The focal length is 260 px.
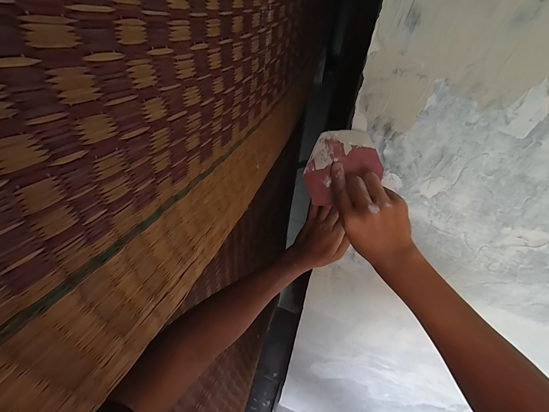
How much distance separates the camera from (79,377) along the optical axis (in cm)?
13.6

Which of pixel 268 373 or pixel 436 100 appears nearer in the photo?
pixel 436 100

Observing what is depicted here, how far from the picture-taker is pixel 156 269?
184mm

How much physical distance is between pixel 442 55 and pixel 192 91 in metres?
0.275

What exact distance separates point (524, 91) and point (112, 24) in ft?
1.221

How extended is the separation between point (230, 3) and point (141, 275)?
0.613 feet

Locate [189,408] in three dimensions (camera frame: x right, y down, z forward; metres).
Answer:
(-0.210, 0.503, 0.647)

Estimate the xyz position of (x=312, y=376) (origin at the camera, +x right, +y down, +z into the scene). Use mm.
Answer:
(135, 605, 927)

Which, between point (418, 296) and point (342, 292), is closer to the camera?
point (418, 296)

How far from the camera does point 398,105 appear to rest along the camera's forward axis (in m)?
0.323

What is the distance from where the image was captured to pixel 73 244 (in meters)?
0.116

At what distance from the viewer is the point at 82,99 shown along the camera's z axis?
0.322 feet

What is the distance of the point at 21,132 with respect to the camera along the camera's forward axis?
0.270 feet

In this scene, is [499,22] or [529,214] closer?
[499,22]

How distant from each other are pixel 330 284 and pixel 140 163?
20.73 inches

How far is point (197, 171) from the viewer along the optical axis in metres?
0.201

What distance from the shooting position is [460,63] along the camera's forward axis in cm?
27.8

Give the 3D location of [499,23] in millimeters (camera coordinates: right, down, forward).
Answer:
(215, -174, 250)

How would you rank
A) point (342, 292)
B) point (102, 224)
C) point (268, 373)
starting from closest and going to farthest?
point (102, 224) < point (342, 292) < point (268, 373)

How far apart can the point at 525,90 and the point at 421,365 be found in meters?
0.645

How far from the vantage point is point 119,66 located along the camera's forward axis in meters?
0.110

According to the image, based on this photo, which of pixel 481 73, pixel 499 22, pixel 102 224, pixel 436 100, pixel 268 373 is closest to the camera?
pixel 102 224

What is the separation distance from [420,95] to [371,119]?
59 millimetres
